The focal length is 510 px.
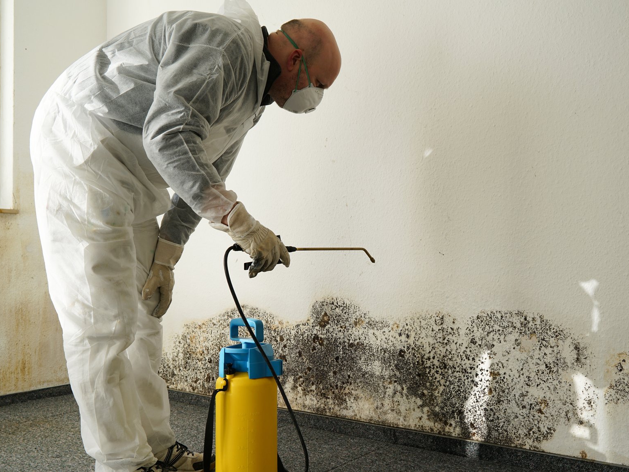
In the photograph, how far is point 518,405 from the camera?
5.18 ft

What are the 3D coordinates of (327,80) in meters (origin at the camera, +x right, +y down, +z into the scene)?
(0.04, -0.43, 1.42)

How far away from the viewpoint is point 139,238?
1.52m

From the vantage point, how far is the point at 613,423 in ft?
4.72

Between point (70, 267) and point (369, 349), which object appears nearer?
point (70, 267)

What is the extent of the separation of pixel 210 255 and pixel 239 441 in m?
1.25

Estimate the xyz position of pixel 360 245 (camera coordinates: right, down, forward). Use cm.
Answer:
(17, 4, 192)

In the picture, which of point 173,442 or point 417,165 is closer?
point 173,442

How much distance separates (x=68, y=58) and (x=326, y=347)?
1926mm

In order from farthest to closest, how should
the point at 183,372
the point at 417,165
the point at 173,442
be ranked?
the point at 183,372, the point at 417,165, the point at 173,442

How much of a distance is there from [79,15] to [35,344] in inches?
64.5

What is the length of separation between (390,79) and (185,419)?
1.55m

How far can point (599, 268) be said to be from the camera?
147 cm

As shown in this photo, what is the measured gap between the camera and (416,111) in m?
1.81

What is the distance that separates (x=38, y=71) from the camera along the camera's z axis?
2.48 metres

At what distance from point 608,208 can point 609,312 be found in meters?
0.30

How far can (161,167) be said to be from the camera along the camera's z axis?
115cm

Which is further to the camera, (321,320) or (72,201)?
(321,320)

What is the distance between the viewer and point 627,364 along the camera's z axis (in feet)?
4.67

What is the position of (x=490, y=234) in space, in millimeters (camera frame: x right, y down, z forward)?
(571, -4, 1648)

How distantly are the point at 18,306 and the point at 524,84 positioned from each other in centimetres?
230

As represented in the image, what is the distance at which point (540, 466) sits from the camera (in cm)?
153

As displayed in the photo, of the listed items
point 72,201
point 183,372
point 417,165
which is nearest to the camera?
point 72,201
